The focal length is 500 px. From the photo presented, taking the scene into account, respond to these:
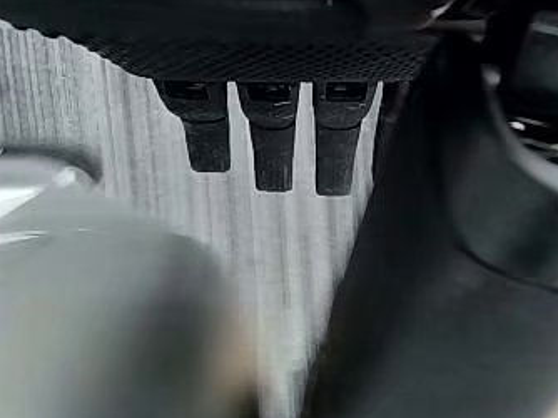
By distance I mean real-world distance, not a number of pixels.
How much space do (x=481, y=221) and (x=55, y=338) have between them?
15.4 centimetres

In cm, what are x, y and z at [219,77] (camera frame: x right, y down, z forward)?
(-1.1, -2.4, 9.0)

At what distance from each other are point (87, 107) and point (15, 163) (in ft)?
0.320

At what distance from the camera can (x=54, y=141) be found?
599mm

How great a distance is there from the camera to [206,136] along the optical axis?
15.7cm

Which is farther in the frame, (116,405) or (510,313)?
(116,405)

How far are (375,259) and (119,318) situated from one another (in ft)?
0.459

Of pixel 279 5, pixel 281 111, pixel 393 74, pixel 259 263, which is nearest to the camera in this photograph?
pixel 279 5

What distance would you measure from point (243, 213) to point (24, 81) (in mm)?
311

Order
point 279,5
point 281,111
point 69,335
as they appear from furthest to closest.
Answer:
point 69,335, point 281,111, point 279,5

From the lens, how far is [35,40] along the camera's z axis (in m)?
0.573

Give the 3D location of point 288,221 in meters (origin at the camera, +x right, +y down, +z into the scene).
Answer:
(0.015, 0.018, 0.757)

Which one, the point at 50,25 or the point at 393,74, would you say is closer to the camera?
the point at 50,25

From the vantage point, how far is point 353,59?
7.8 cm

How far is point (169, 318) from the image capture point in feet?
0.622

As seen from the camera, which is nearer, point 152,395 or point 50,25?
point 50,25

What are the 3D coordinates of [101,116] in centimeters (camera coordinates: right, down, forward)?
(-21.2, -11.2, 61.6)

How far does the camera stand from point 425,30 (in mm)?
63

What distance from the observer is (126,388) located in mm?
149

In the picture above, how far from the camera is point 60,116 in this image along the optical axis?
0.597m

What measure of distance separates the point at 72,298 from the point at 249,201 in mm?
524

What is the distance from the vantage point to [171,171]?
0.663 meters
